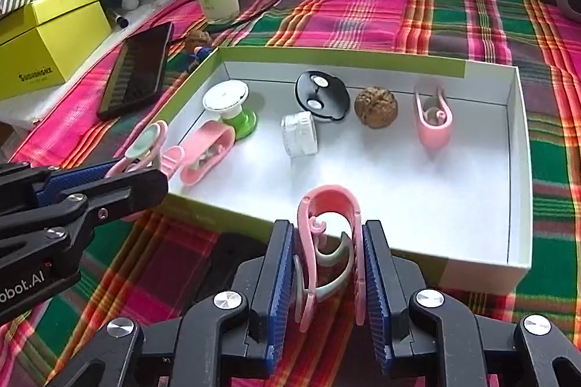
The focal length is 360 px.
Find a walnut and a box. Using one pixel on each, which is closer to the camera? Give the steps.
Walnut: at (375, 105), depth ≈ 22.7 cm
Box: at (35, 47), depth ≈ 35.9 cm
Compare the depths: 22.7 < 35.9
Closer to the camera: walnut
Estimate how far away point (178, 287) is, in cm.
18.1
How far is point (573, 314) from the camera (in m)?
0.131
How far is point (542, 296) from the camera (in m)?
0.143
